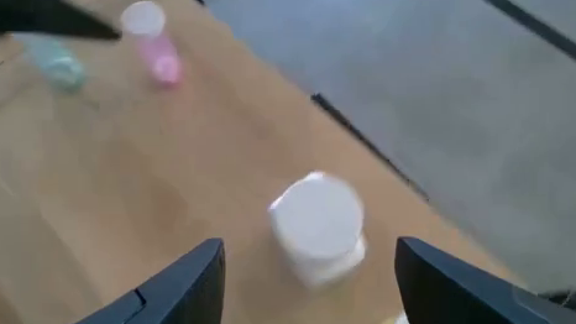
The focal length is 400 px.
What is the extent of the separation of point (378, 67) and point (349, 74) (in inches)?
4.59

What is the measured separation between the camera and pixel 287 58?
61.12 inches

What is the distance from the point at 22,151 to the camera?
0.914ft

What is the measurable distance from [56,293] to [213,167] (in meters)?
0.24

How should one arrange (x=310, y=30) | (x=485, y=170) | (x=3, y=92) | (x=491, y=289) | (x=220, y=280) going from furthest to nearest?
(x=310, y=30) > (x=485, y=170) > (x=3, y=92) > (x=220, y=280) > (x=491, y=289)

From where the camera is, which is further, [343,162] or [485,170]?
[485,170]

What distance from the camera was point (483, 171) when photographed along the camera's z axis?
135.5 centimetres

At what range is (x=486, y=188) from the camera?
1.33 metres

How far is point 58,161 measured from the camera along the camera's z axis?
277 mm

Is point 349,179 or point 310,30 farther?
point 310,30

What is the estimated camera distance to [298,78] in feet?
4.97

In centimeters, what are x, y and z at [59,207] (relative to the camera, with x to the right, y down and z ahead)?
(-15.4, 3.1, 26.4)

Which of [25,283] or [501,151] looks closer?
[25,283]

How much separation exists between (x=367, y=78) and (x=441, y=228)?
131.1cm

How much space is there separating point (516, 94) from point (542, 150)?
22.7 centimetres

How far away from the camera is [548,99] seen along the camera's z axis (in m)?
1.47

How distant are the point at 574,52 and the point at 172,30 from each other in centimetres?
174.0

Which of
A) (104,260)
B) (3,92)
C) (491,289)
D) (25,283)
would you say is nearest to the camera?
(491,289)

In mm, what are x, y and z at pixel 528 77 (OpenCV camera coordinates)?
(887, -311, 1513)

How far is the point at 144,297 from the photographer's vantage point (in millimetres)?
68

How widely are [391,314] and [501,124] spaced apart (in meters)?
1.39

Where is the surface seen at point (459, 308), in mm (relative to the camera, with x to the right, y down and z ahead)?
(33, 28, 75)

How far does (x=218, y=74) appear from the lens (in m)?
0.30
